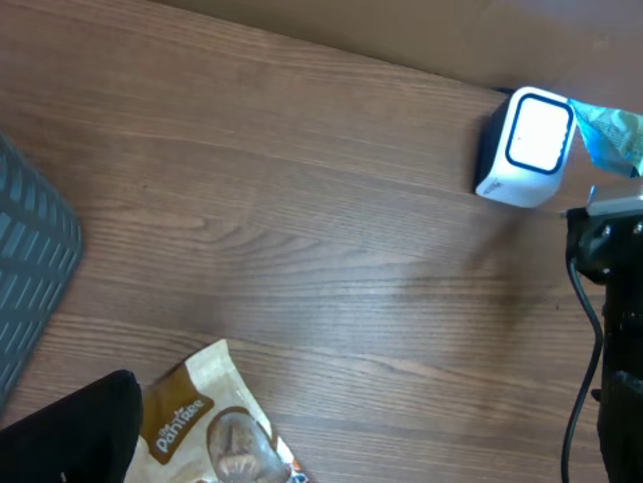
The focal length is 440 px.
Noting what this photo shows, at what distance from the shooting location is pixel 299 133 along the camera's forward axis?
0.536 m

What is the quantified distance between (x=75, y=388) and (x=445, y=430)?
1.284ft

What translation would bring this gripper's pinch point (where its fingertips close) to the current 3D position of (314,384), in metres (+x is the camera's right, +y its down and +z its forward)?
(-0.016, 0.122, 0.383)

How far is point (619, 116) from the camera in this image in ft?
1.254

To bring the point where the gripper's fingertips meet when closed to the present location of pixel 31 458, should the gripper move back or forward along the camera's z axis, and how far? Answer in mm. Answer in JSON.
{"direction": "back", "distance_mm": 24}

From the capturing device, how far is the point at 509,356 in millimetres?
508

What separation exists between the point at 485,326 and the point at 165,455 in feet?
1.204

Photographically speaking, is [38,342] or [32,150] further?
[32,150]

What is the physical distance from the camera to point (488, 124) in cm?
57.0

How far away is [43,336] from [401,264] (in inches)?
15.05

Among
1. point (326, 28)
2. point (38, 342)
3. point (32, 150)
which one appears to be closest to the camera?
point (38, 342)

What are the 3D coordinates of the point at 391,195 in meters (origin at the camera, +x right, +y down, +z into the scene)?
(0.088, -0.057, 0.533)

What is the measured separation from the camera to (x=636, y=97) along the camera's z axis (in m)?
0.540

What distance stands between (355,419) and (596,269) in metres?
0.292

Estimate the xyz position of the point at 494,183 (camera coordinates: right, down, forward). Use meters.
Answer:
(0.208, -0.070, 0.502)

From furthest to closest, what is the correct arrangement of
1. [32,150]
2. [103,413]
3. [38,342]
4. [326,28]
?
[326,28] → [32,150] → [38,342] → [103,413]

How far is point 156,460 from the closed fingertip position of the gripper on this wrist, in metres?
0.372

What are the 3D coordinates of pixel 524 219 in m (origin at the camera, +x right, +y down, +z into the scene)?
(0.267, -0.029, 0.547)

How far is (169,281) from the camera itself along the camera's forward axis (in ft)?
1.588

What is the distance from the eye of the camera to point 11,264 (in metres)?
0.340

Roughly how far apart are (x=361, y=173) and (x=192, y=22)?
278 millimetres

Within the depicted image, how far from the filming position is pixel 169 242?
49.3cm

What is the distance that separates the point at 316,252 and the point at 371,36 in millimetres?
279

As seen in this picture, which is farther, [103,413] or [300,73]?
[300,73]

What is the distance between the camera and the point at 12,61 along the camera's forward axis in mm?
514

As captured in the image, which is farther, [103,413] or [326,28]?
[326,28]

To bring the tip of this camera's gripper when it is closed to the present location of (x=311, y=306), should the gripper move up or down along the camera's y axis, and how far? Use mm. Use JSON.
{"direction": "down", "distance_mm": 39}
